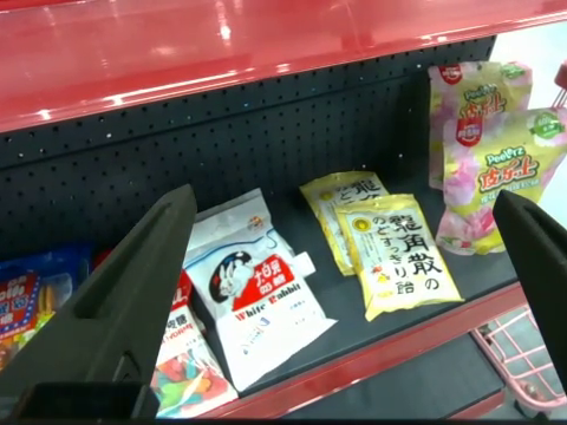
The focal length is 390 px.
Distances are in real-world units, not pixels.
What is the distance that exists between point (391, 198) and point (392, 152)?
10.6 cm

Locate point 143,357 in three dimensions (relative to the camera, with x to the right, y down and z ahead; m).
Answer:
(-0.032, 0.034, 0.093)

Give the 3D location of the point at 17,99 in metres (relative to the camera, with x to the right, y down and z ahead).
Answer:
(-0.092, -0.039, 0.144)

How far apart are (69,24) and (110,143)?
0.38 metres

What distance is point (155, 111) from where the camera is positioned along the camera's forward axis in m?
0.49

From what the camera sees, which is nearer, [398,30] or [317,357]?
[398,30]

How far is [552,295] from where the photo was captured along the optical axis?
9.1cm

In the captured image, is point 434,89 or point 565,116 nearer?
point 565,116

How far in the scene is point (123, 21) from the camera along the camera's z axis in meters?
0.14

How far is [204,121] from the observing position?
20.44 inches

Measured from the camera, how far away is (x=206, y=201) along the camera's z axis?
59.9 cm

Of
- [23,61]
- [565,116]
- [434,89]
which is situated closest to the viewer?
[23,61]

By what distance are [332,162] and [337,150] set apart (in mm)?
23

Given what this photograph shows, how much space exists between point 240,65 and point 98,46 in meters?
0.05

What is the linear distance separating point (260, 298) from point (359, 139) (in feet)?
0.99

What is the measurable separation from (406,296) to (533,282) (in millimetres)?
404

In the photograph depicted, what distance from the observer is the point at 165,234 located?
0.11 m

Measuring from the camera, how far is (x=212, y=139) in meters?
0.54

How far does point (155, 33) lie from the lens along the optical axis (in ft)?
0.48

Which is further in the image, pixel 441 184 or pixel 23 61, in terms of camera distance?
pixel 441 184

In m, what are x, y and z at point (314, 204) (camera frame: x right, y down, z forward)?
(0.051, -0.011, 0.605)

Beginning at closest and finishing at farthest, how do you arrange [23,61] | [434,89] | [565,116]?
[23,61]
[565,116]
[434,89]

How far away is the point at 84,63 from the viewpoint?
0.478 feet
